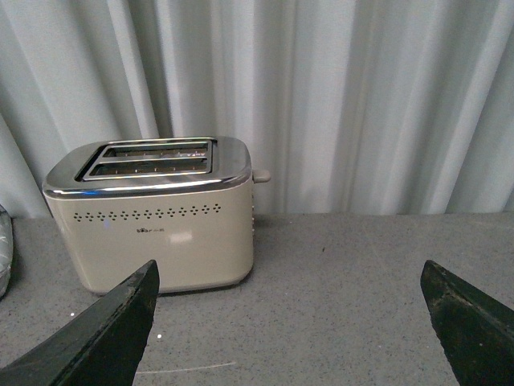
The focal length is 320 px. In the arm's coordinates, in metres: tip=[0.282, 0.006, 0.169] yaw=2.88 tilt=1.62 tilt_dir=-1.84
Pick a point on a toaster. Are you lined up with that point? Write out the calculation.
Toaster: pixel (152, 225)
Spot straight below the gripper: below the image
Offset right in the image ≈ -0.137 m
Offset up in the image ≈ 0.241 m
Image right, in the arm's axes = (cos(yaw), sin(yaw)) = (cos(2.88), sin(2.88)) = (-0.966, 0.259)
Image up, in the arm's axes = (-sin(yaw), cos(yaw)) = (-0.259, -0.966)
Move = offset right * image right + offset up * image up = -0.137 * (-0.966, 0.259) + 0.241 * (-0.259, -0.966) = (0.070, -0.268) m
Target = tip + move = (0.282, 0.006) + (0.070, -0.268) = (0.352, -0.262) m
Distance to move = sqrt(0.070^2 + (-0.268)^2) = 0.277 m
Lined up (within 0.02 m)? 0.277 >= 0.02, so no
